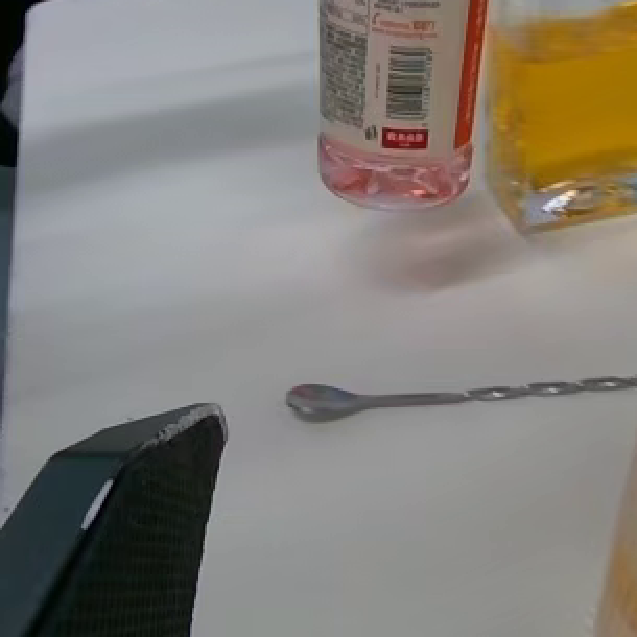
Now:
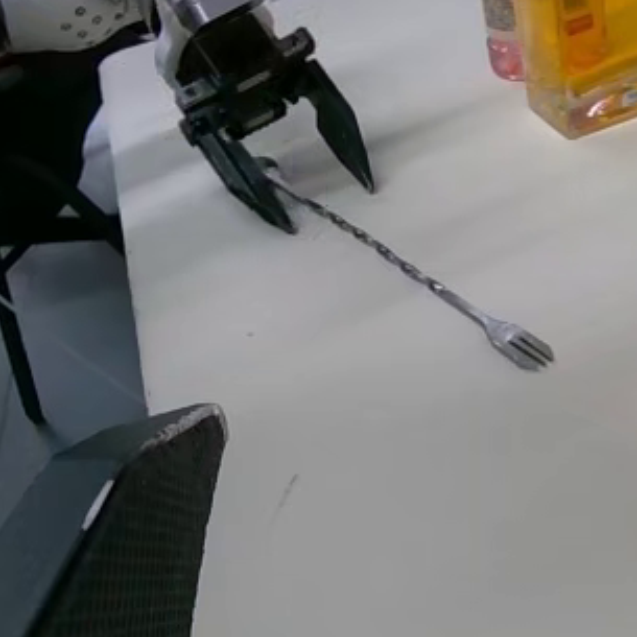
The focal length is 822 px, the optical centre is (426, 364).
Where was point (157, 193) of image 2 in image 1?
[56, 198]
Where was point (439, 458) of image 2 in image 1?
[307, 631]
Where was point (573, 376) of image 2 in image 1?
[473, 549]
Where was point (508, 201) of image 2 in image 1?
[441, 296]
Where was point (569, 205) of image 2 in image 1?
[505, 316]
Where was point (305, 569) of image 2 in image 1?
out of view
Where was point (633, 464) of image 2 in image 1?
out of view
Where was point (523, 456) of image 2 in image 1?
out of view
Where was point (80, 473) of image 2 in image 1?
on the gripper
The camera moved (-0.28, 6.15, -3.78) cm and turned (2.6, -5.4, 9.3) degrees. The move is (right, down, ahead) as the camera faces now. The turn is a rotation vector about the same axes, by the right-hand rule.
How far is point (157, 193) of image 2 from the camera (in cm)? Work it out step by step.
Match in image 1: (56, 198)
Lens distortion: small
With the camera's turn undone = (56, 198) rotated by (-2.6, 5.4, -9.3) degrees = (130, 295)
Parallax in y = 295 - 193 = 102 px
Pixels from centre = 295 - 364 = -69 px
Depth = (focal length · move down - pixels from centre · move ahead) / parallax = (822 · 6.15 - (-69) · (-3.78)) / 102 = (5055.3 - 260.82) / 102 = 4794.48 / 102 = 47.0 cm
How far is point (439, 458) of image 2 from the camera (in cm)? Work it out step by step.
Match in image 1: (307, 631)
Lens distortion: small
With the camera's turn undone = (307, 631) rotated by (-2.6, 5.4, -9.3) degrees = (432, 680)
Parallax in y = 680 - 458 = 222 px
Pixels from centre = 680 - 364 = 316 px
Depth = (focal length · move down - pixels from centre · move ahead) / parallax = (822 · 6.15 - 316 · (-3.78)) / 222 = (5055.3 - (-1194.48)) / 222 = 6249.78 / 222 = 28.2 cm
